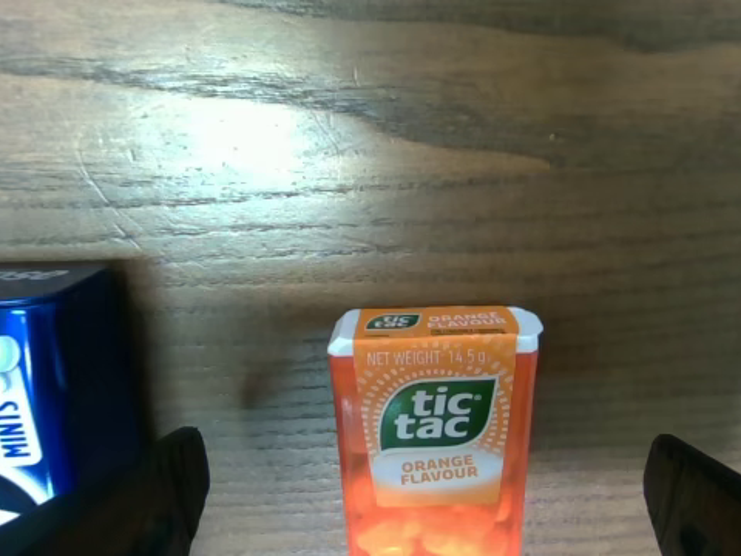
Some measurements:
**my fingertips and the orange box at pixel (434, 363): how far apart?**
Distance from the claw tips to the orange box at pixel (434, 363) is estimated at 1 in.

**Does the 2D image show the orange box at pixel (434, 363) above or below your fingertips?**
The orange box at pixel (434, 363) appears above the fingertips in the 2D image.

